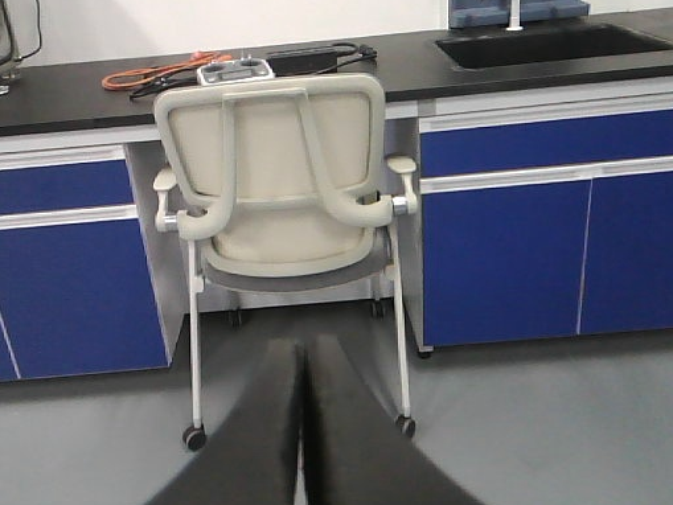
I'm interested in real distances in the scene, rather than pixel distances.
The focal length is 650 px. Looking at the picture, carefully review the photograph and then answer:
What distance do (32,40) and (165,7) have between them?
418 millimetres

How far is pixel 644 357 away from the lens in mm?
1710

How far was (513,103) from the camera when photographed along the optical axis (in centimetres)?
142.7

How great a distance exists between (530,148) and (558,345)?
585 millimetres

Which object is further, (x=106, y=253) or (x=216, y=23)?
(x=216, y=23)

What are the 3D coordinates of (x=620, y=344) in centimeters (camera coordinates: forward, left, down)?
(176.4, -73.5, 23.7)

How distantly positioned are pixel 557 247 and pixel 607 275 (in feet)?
0.51

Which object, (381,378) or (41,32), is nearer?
(381,378)

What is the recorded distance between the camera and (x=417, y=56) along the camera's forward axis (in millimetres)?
1676

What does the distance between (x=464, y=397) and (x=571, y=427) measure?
245 mm

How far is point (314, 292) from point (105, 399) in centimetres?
67.0

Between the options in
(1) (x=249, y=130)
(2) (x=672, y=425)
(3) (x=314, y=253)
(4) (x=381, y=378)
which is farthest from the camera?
(4) (x=381, y=378)

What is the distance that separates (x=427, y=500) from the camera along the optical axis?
0.07 meters

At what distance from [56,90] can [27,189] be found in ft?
1.09

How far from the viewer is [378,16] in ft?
6.50

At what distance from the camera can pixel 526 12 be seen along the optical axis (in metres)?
1.92

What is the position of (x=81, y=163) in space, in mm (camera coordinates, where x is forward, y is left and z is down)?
(1429, 572, -200)

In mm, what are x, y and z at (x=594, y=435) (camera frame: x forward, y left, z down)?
(1498, -563, 400)

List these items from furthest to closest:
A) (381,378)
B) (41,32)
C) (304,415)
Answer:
(41,32) > (381,378) > (304,415)

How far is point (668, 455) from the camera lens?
143.3 cm

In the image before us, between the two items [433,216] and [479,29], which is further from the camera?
[479,29]

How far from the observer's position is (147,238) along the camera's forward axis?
153.8 cm

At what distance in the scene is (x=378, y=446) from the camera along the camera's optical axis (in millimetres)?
83
